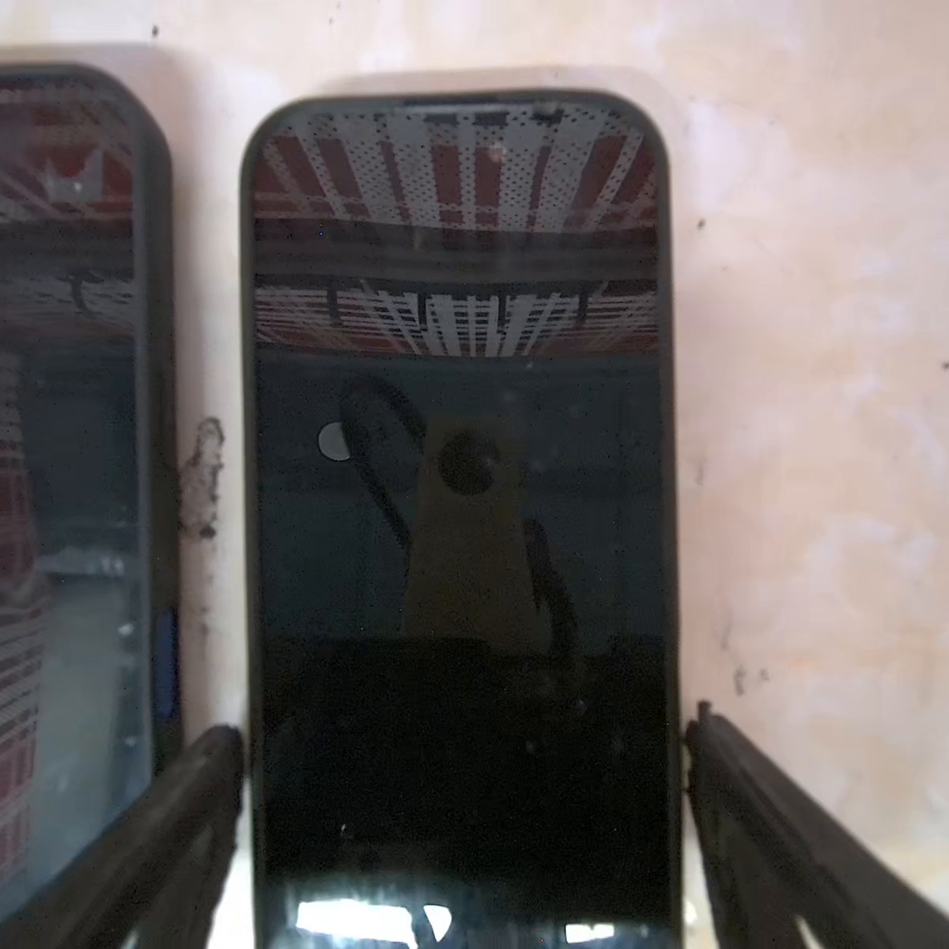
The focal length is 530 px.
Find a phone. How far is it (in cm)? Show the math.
Location: (468, 788)
Opposite edges: (249, 523), (674, 517)
Size in pixels = √((674 - 249)² + (523 - 517)²) = 425 px
Actual size ≈ 7.2 cm
Depth = focal length × actual size / size in pixels = 530 × 7.2 / 425 = 9.0 cm
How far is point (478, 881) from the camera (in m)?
0.09
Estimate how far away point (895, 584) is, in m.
0.10
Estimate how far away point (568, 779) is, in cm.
9.1
